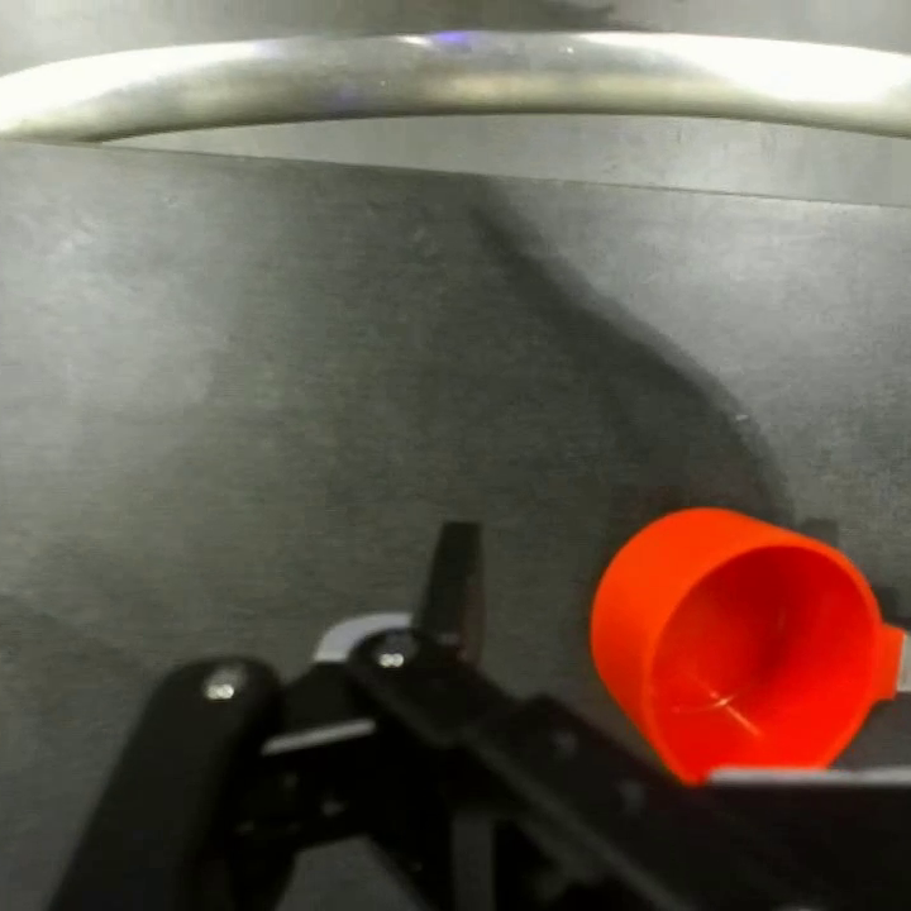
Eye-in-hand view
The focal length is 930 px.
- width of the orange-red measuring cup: 5 centimeters
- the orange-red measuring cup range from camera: 21 centimeters
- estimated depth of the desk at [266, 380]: 21 centimeters
